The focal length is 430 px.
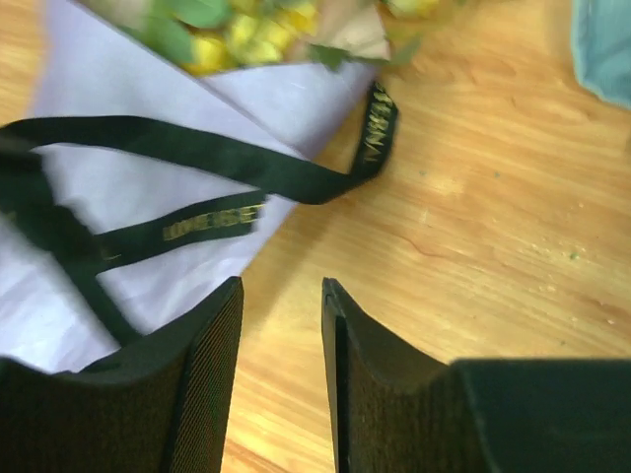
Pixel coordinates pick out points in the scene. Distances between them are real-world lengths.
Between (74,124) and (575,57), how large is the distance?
0.948 ft

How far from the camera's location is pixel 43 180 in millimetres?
176

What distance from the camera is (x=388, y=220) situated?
0.944 ft

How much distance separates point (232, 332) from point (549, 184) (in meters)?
0.23

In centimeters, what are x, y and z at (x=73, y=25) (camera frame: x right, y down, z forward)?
(-15.4, -13.5, 26.0)

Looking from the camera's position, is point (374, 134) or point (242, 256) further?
point (374, 134)

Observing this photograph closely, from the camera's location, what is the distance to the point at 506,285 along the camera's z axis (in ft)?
0.89

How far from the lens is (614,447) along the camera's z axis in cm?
3.0

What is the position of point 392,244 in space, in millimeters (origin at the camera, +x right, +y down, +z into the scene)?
(52, 6, 287)

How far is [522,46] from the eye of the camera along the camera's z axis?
0.27m

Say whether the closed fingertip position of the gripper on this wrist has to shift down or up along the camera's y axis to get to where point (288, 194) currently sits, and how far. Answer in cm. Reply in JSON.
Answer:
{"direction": "up", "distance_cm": 4.3}

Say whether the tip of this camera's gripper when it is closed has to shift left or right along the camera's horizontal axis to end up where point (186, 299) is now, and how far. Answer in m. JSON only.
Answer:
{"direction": "left", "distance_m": 0.067}

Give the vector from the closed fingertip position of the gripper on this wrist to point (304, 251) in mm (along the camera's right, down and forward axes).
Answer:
(4, -8, 152)

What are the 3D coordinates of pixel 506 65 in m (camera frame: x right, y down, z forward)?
(0.122, -0.110, 0.275)

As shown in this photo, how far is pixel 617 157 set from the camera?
259mm

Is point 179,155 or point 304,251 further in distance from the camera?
point 304,251

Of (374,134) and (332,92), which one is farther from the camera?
(374,134)

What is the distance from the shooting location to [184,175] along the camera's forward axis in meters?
0.27

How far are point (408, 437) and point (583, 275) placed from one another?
26.0 cm

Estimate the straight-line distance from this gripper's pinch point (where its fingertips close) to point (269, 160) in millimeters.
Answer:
118

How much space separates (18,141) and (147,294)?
0.12 m

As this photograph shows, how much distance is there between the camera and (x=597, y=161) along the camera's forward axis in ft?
0.86

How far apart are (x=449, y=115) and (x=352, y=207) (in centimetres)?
8.7

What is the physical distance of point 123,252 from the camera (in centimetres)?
26.9

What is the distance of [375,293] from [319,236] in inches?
2.13
